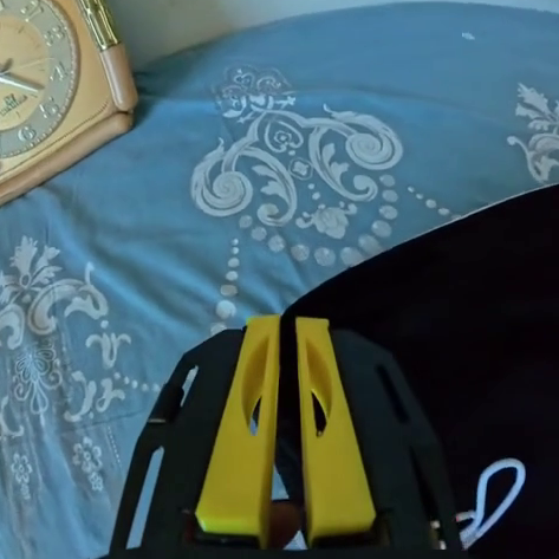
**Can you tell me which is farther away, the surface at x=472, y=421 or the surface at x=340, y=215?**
the surface at x=340, y=215

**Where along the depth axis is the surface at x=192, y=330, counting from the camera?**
~23.6 inches

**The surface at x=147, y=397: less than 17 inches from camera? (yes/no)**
no

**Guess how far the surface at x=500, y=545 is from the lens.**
~14.2 inches

